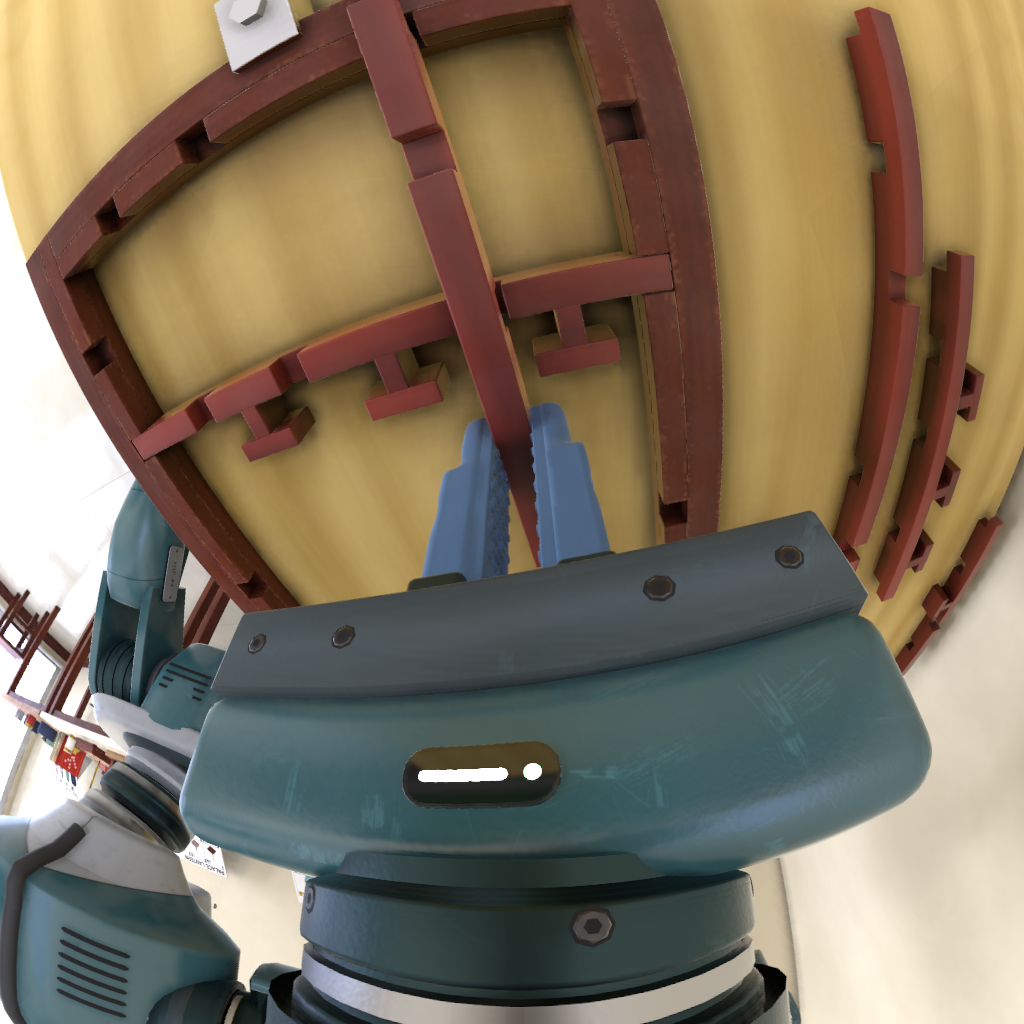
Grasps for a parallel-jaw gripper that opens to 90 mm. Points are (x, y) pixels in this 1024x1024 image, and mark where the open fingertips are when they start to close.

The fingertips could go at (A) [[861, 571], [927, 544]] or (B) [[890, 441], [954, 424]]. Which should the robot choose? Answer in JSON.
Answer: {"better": "B", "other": "off_balance"}

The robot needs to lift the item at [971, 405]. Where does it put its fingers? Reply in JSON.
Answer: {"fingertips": [[901, 459], [959, 440]]}

